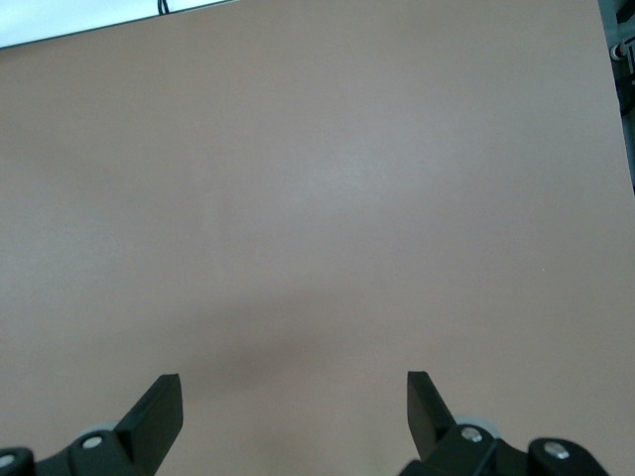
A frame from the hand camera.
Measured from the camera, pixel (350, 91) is 666mm away.
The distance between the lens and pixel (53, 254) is 674mm.
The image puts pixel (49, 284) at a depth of 677mm.
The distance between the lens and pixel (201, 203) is 674mm.
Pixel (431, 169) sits 674mm from the camera.
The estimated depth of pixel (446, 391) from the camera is 695mm.
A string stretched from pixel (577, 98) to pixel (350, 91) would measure 402mm.
